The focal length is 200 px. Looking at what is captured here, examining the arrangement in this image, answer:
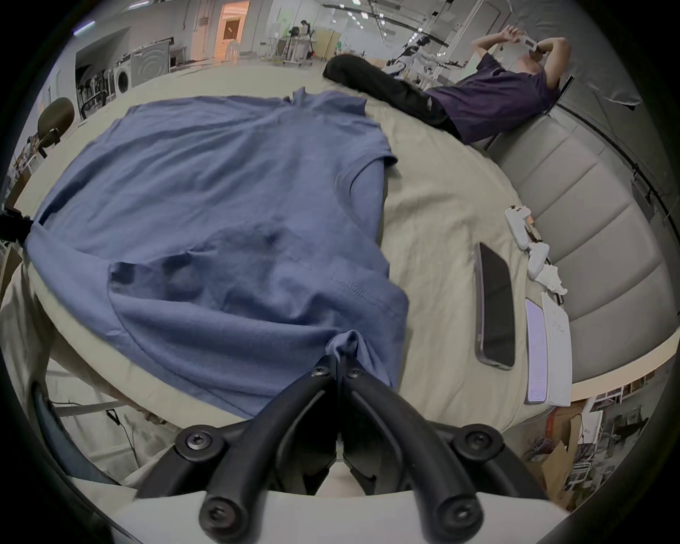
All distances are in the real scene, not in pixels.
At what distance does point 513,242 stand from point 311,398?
433 millimetres

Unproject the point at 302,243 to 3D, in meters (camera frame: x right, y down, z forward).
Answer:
(-0.028, -0.021, 0.144)

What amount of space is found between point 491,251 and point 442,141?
0.411 meters

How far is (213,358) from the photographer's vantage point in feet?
0.323

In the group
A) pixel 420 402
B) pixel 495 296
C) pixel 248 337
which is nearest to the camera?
pixel 248 337

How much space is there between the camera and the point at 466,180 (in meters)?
0.350

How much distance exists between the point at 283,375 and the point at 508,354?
23.8 centimetres

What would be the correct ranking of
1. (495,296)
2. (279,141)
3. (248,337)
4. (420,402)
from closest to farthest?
(248,337) → (420,402) → (495,296) → (279,141)

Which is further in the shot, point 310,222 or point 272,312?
point 310,222

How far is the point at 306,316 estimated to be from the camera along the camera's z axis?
114mm

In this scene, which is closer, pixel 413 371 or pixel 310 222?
pixel 413 371

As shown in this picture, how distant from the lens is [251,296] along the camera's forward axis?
0.112m

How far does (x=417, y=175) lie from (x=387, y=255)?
18.3cm

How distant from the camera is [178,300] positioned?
0.347ft

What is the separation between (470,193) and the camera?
322 mm

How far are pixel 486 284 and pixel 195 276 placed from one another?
0.286 meters

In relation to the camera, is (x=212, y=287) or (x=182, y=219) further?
(x=182, y=219)

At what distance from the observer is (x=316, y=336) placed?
4.28 inches

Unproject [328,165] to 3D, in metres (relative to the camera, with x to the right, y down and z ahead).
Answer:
(-0.015, -0.131, 0.225)

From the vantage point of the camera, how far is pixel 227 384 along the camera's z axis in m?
0.096

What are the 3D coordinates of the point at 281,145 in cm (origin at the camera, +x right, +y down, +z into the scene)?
(-7.8, -16.6, 22.3)

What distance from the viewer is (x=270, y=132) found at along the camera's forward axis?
23.5cm

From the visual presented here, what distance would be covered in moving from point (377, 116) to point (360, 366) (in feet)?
1.745
